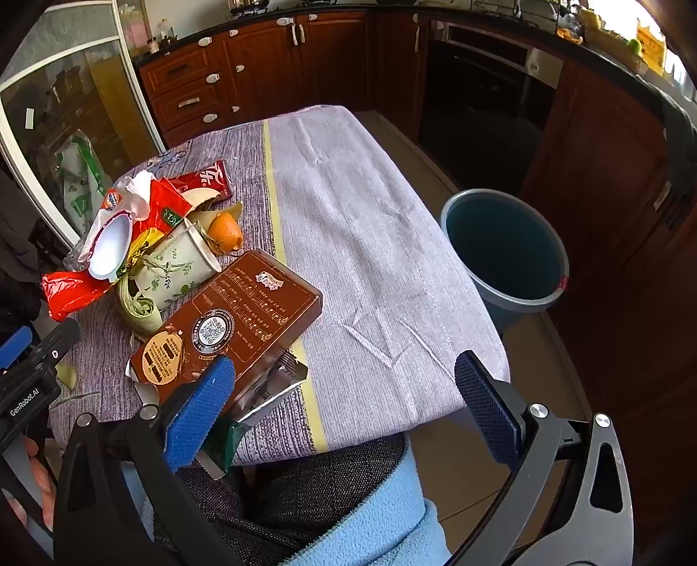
**How much further from the lens than the spot at (333, 474) is the spot at (177, 179), in centimeters? A rough figure will do.**
11

**Need the closer of the spot at (400, 226) and the spot at (529, 324) to the camera.**
spot at (400, 226)

**i need the depth for the spot at (423, 213)
(in centimeters) A rough figure will do.**
30

**Could you estimate how far the spot at (379, 415) is from the camera, in centimeters? A rough figure will do.**
19

**Along the viewing direction, how far away is the spot at (166, 184), in centimeters? A rough figure will do.**
23

**Straight-line distance, the spot at (166, 184) to the spot at (177, 179), in centimeters? A rough figure will do.**
8

